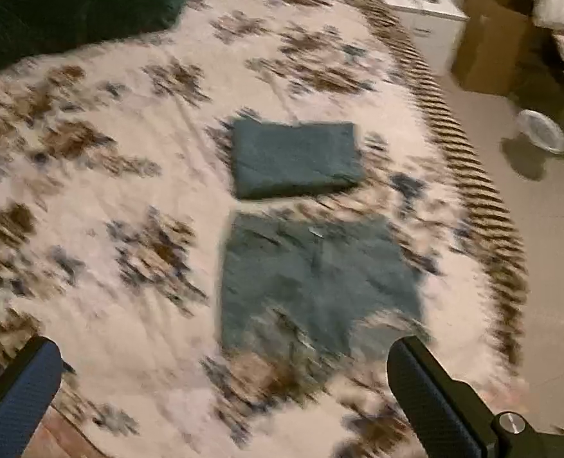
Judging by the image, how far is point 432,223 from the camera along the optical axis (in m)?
0.89

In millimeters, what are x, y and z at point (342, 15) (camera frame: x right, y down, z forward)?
(266, -842, 1397)

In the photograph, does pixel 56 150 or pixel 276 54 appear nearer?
pixel 56 150

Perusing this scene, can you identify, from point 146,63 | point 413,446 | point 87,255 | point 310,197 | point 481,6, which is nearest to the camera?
point 413,446

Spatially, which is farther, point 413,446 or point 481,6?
point 481,6

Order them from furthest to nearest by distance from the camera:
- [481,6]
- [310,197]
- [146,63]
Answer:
[481,6], [146,63], [310,197]

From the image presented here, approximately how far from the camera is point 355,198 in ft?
2.96

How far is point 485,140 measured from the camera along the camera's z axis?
1831 millimetres

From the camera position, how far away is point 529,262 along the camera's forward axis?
4.856 feet

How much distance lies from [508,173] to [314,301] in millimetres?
1509

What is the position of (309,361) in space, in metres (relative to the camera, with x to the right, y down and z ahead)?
(0.057, 0.248, 0.712)

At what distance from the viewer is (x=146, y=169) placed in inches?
35.28

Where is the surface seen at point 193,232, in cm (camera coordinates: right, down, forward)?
(-18.7, 0.8, 81.9)

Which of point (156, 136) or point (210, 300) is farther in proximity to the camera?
point (156, 136)

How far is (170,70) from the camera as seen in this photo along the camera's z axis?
111.2 centimetres

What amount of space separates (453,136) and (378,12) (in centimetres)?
75.5

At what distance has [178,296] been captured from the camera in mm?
743

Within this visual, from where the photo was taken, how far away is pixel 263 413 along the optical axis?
0.67 metres

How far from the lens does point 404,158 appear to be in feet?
3.24

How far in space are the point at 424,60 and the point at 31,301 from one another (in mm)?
1425

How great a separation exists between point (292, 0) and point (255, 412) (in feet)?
4.89

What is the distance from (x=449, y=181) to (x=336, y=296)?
0.46 m

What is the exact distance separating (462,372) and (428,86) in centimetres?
88.7
